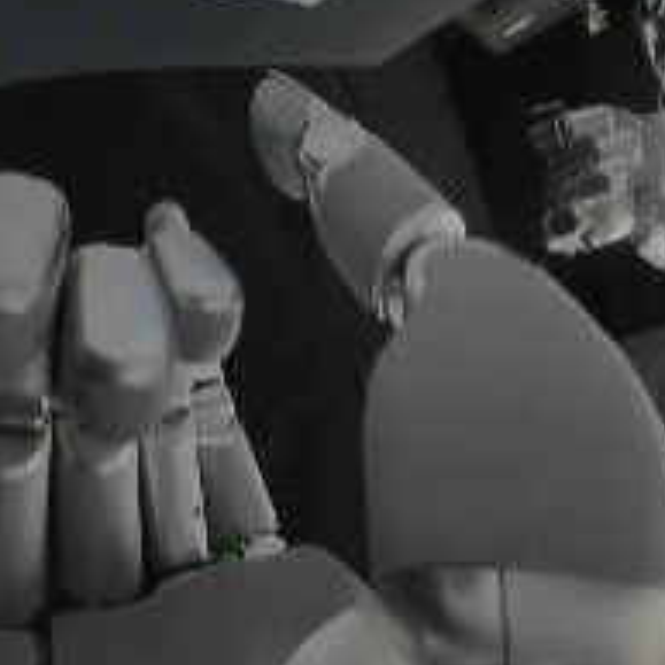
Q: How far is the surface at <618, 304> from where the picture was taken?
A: 2.88 metres
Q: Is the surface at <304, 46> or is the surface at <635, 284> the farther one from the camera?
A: the surface at <635, 284>
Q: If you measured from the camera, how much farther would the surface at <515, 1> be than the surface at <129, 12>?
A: 1.18 metres
